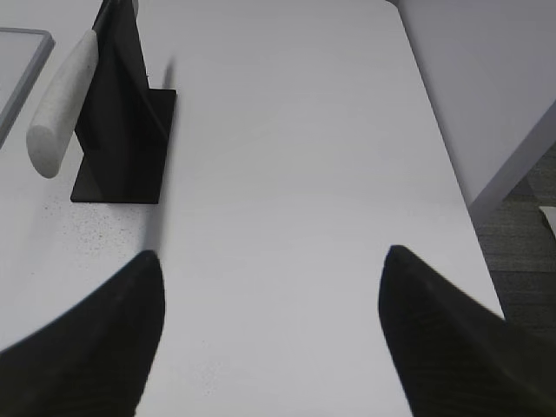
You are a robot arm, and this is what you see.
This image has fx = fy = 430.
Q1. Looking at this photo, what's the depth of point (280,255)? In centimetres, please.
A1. 37.3

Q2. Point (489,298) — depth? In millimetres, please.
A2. 366

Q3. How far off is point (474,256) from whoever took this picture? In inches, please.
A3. 15.2

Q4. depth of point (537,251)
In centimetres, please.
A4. 122.5

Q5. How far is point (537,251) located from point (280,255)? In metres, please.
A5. 1.130

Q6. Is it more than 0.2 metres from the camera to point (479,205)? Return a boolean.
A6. True

